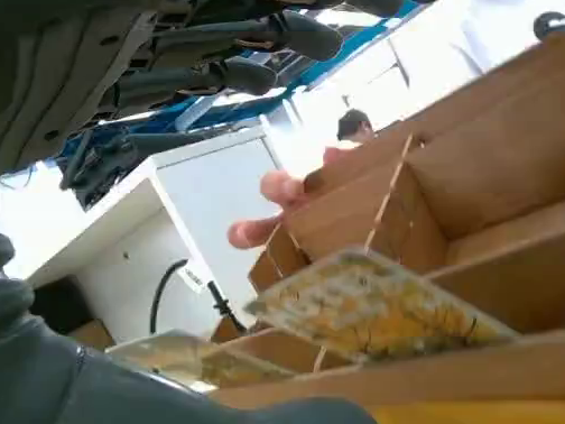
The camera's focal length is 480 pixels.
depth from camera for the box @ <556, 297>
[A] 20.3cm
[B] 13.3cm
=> B
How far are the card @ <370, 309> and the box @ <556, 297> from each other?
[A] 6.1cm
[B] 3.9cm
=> A
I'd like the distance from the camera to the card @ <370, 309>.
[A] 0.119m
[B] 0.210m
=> A
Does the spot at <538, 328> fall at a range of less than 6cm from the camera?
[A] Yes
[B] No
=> B
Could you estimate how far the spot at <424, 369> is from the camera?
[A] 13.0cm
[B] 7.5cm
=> A
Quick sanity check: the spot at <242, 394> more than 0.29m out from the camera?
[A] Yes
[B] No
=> B
